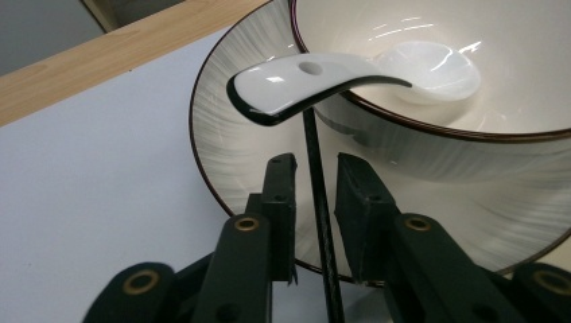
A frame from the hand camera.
Of point (243,194) and the thin black chopstick @ (322,222), the one farther from the camera is point (243,194).
The distance separating the white spoon @ (303,77) and point (112,158) is roughly 0.148 meters.
The white spoon @ (303,77) is at a depth of 0.070 meters.
